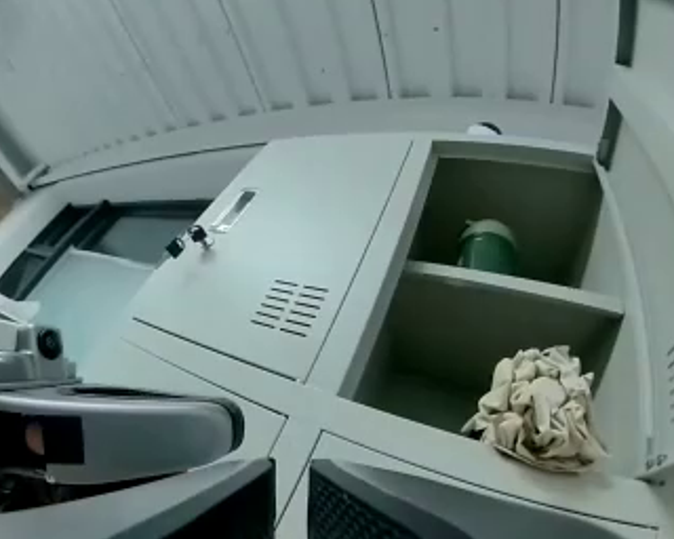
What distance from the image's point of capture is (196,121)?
1.966 m

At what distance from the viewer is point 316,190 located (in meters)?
0.457

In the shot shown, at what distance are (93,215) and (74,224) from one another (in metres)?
0.475

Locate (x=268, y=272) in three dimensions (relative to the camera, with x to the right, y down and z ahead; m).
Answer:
(-0.079, 0.003, 0.360)

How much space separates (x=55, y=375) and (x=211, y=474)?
0.127 m

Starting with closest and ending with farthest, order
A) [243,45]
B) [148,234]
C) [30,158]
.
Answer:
[243,45] < [148,234] < [30,158]

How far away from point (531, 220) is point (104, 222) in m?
3.235

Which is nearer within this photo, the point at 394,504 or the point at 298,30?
the point at 394,504

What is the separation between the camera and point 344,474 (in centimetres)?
8.6

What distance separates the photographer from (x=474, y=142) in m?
0.465

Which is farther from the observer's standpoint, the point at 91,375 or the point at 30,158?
the point at 30,158

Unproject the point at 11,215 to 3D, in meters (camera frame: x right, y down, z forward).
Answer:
(-3.703, -0.734, 2.578)

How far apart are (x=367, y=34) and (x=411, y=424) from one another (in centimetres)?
158.6

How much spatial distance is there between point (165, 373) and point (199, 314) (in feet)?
0.253

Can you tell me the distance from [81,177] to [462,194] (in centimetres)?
337.7

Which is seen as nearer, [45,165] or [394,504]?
[394,504]

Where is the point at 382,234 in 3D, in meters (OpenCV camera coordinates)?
(0.051, -0.039, 0.363)

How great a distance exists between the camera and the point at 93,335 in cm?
151.0

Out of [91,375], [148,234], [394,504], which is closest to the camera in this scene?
[394,504]

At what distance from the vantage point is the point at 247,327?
31.1 cm

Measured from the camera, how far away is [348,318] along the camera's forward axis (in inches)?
11.51

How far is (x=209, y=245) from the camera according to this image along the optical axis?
420 millimetres

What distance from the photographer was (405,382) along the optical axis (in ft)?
1.822
